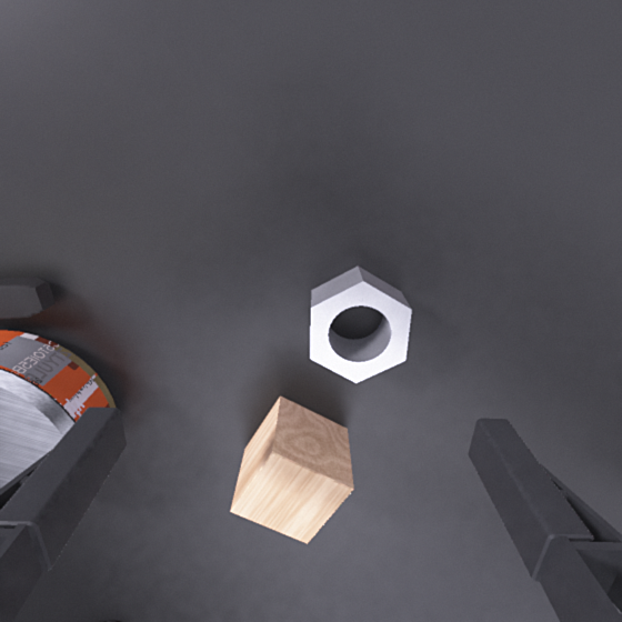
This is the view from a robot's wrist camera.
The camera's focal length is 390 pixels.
(1) the spot at pixel (x=379, y=413) or the can at pixel (x=41, y=398) nearer to camera
Solution: the can at pixel (x=41, y=398)
(2) How far away does the nut at pixel (x=365, y=349) sit from the point where this was shot? A rough figure will do.
Solution: roughly 17cm
(3) Using depth, how far is the spot at pixel (x=193, y=301) from the cube at pixel (x=294, y=472)? A rough figure will do.
Solution: roughly 8cm
(4) What's the z-distance of the cube at pixel (x=294, y=472) from the camera? A rough figure will do.
Solution: roughly 16cm
